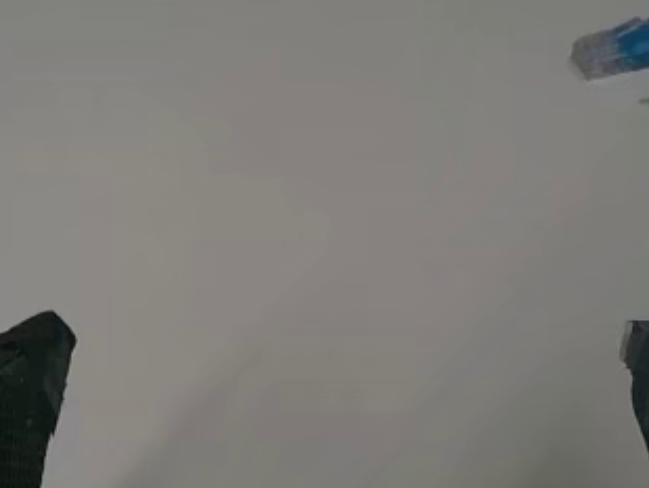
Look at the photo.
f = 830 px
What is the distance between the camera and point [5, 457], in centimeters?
7.8 cm
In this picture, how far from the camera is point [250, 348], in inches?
6.8 in
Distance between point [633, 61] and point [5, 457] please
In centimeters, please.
19.4 cm
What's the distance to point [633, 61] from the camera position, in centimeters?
22.1 cm
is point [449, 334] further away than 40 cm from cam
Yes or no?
No
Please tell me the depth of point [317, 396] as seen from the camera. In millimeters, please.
163 mm
